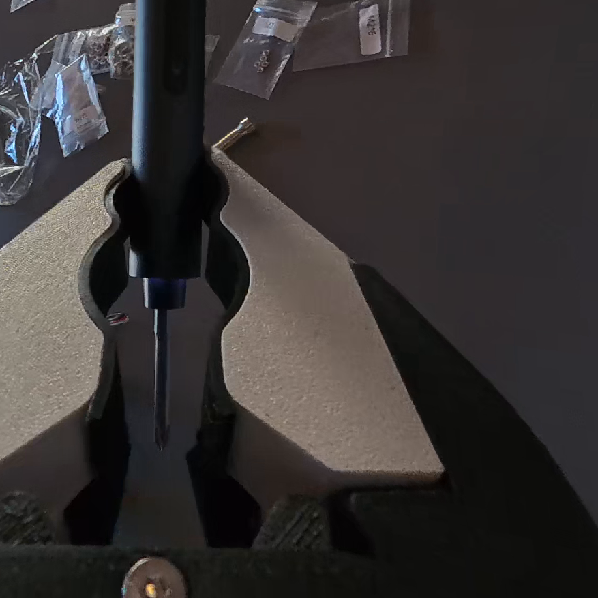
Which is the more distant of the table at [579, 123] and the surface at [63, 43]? Checking the table at [579, 123] against the surface at [63, 43], the farther from the camera turns out to be the surface at [63, 43].
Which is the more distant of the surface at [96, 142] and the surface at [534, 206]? Checking the surface at [96, 142] against the surface at [534, 206], the farther from the camera turns out to be the surface at [96, 142].
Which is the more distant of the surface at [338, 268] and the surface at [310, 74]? Checking the surface at [338, 268] against the surface at [310, 74], the farther from the camera turns out to be the surface at [310, 74].
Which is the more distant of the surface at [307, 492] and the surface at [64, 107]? Checking the surface at [307, 492] against the surface at [64, 107], the farther from the camera turns out to be the surface at [64, 107].
